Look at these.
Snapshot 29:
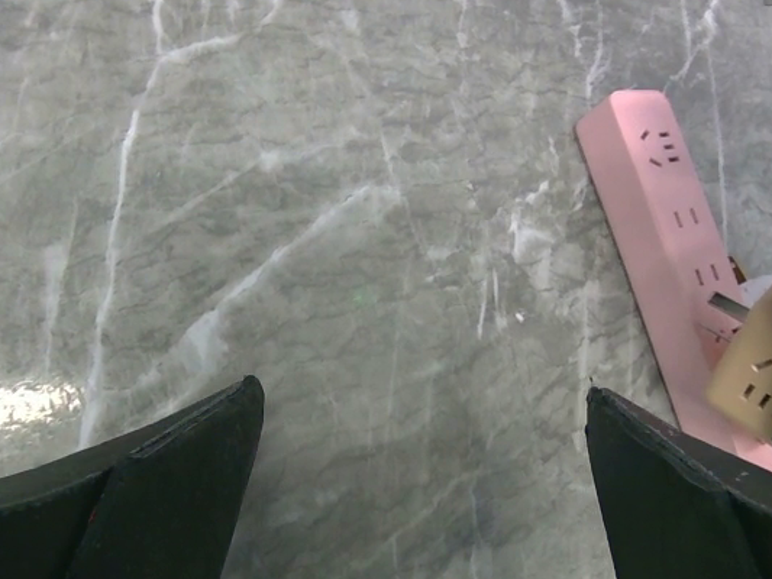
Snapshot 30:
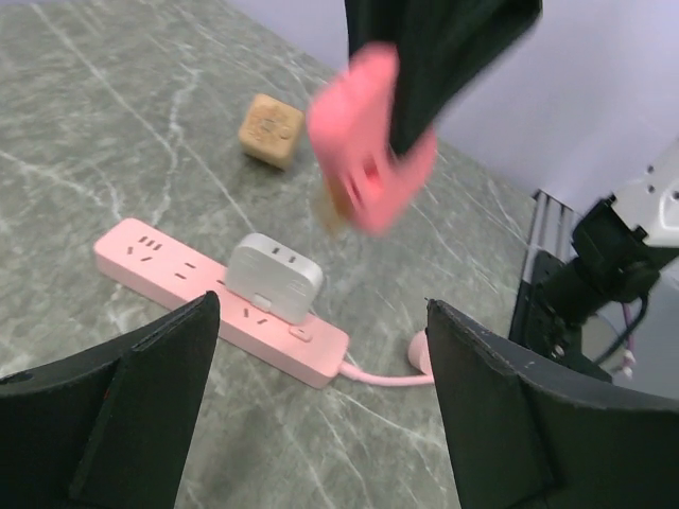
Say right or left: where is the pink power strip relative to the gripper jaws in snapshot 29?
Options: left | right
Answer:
right
